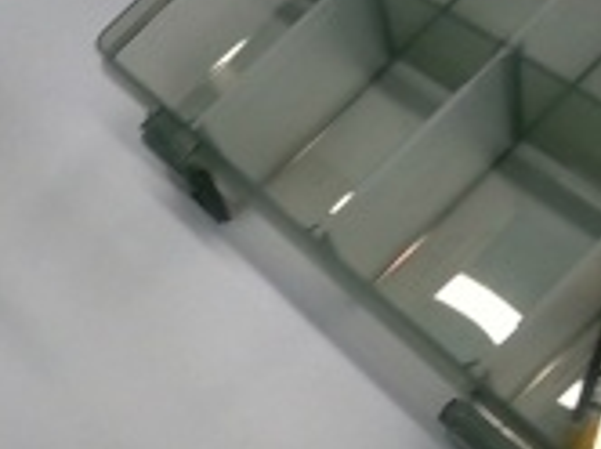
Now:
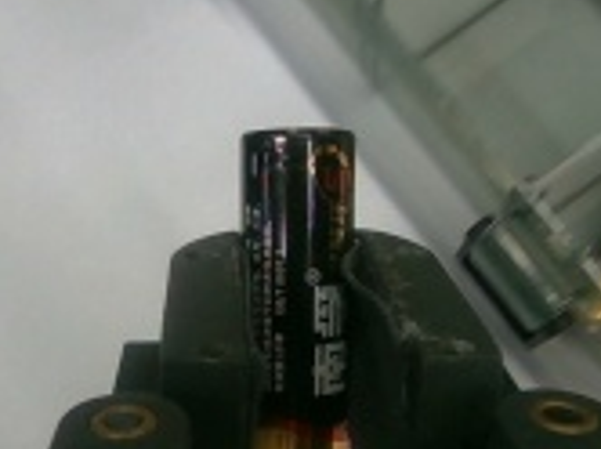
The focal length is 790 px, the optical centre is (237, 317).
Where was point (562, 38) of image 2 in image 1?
[511, 229]
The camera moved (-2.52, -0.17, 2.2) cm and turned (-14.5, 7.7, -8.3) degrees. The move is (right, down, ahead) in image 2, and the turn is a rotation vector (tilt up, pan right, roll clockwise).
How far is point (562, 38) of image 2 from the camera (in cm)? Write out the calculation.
In image 1: (511, 229)
Lens distortion: small
With the camera's turn undone = (511, 229) rotated by (14.5, -7.7, 8.3) degrees = (433, 59)
Parallax in x = 433 − 562 = -129 px
Pixels from centre = 433 − 237 = 196 px
Depth = (focal length × move right − pixels from centre × move ahead) ÷ parallax = (790 × (-2.52) − 196 × 2.2) ÷ (-129) = (-1990.8 − 431.2) ÷ (-129) = -2422 ÷ (-129) = 18.8 cm
